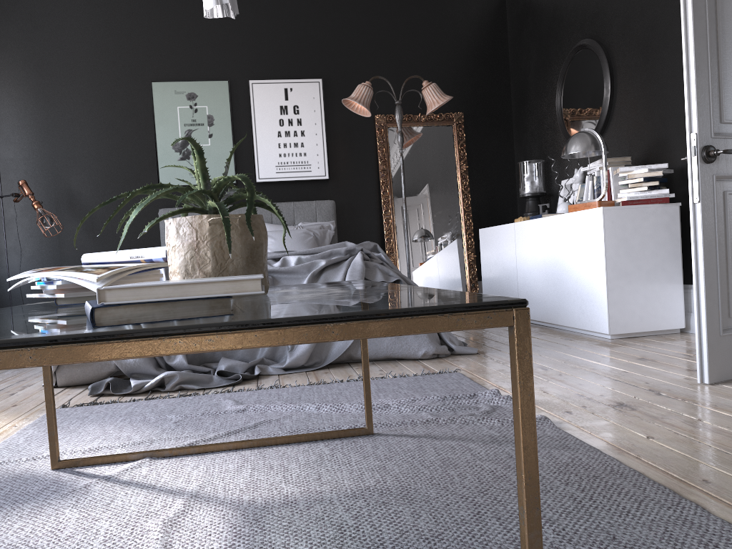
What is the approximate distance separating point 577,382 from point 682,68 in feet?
8.42

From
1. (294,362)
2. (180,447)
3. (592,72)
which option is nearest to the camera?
(180,447)

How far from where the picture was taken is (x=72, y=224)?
6.38 meters

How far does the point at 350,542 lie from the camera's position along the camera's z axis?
1.41 m

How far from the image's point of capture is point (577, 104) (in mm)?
5598

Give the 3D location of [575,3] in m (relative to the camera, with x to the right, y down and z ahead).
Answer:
(1.84, -2.50, 5.57)

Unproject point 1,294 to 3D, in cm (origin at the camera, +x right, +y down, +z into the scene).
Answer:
(-362, 8, 629)

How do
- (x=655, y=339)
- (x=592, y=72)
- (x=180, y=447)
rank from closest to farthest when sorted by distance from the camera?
(x=180, y=447)
(x=655, y=339)
(x=592, y=72)

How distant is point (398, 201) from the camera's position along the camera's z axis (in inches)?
268

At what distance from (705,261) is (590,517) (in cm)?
169

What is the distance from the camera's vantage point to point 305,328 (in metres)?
0.80

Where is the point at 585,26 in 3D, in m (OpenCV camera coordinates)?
(1.88, -2.24, 5.44)

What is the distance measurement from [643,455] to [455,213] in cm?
517

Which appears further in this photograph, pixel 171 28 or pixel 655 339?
pixel 171 28

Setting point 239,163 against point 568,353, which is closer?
point 568,353

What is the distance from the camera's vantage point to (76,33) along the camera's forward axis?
6328mm

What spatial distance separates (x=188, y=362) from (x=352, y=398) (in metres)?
1.32

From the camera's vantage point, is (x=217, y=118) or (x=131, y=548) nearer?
(x=131, y=548)

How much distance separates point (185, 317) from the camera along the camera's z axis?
35.0 inches

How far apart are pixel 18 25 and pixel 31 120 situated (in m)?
0.93

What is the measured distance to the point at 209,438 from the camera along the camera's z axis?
235 cm

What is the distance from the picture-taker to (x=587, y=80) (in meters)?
5.39

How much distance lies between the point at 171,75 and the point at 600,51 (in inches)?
163
